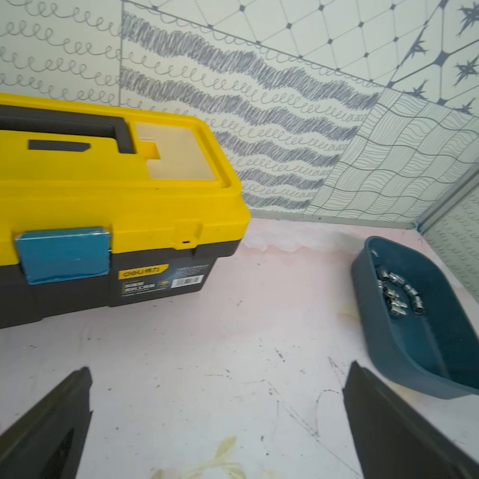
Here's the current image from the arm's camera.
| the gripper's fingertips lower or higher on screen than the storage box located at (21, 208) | Lower. |
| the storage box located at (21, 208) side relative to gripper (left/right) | Left. |
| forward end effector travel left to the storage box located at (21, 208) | 12.1 centimeters. |
